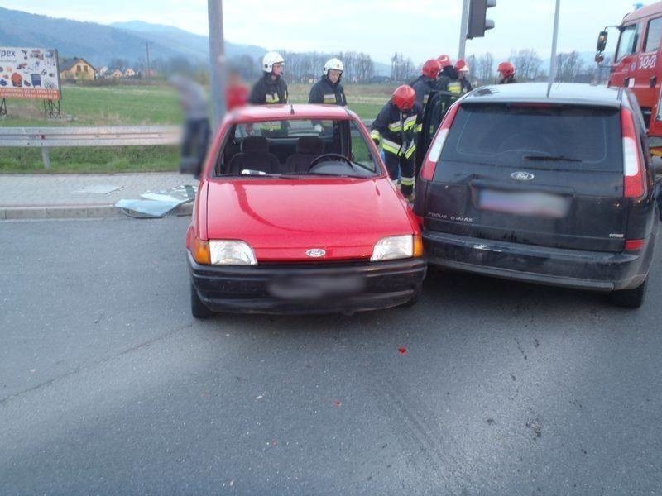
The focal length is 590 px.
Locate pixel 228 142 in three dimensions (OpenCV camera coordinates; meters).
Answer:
(-0.90, -0.93, 5.18)

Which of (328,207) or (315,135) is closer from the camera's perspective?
(328,207)

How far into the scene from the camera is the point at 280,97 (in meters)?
8.28

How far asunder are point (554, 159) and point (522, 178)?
0.85 feet

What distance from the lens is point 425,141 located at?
21.9 feet

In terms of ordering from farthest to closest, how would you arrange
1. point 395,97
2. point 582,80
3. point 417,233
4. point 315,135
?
point 582,80 → point 395,97 → point 315,135 → point 417,233

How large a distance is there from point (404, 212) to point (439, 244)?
1.43 feet

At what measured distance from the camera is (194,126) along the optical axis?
4141mm

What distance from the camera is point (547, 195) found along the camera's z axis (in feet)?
13.6

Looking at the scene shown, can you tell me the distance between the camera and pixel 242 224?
3.96 meters

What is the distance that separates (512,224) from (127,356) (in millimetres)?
2848

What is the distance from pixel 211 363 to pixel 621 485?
2.40 metres

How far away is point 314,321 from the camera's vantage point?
4.40 metres

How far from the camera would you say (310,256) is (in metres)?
3.78

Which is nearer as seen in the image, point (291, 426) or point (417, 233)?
point (291, 426)

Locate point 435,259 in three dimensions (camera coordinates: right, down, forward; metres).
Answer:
(0.81, 0.09, 4.54)

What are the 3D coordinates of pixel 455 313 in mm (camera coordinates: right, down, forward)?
(974, 515, 4578)

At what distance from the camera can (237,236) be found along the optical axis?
386cm

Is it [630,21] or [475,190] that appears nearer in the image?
[475,190]

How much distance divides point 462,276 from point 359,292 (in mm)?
1838

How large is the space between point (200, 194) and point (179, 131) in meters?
0.61

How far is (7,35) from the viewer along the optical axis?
17.3 meters

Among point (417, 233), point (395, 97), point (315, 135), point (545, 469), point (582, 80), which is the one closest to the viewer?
point (545, 469)
